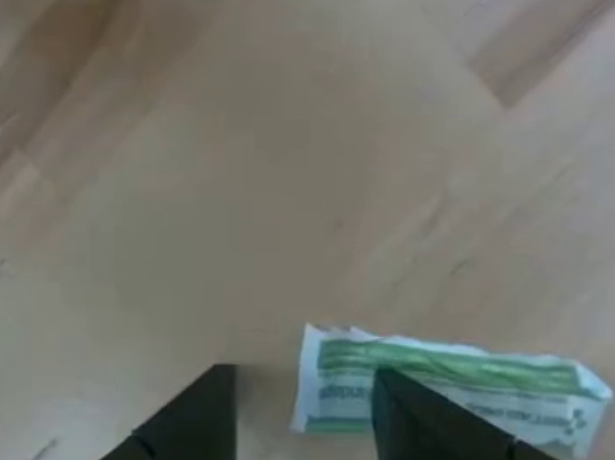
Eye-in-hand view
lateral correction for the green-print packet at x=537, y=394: right
